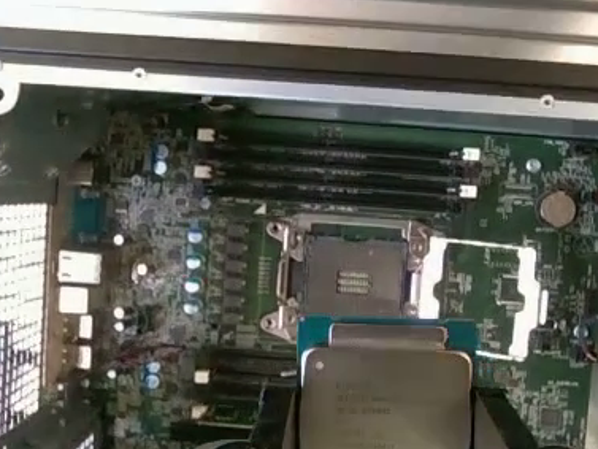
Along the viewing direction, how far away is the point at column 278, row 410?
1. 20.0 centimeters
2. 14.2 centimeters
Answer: 2
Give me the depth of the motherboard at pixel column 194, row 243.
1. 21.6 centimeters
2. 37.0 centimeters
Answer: 2
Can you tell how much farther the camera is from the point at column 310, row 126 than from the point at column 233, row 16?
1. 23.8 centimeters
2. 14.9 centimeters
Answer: 2
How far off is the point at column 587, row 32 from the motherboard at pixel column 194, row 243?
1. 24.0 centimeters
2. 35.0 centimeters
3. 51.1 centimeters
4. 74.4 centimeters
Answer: 1
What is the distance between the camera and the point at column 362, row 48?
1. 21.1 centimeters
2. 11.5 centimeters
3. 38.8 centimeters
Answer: 1
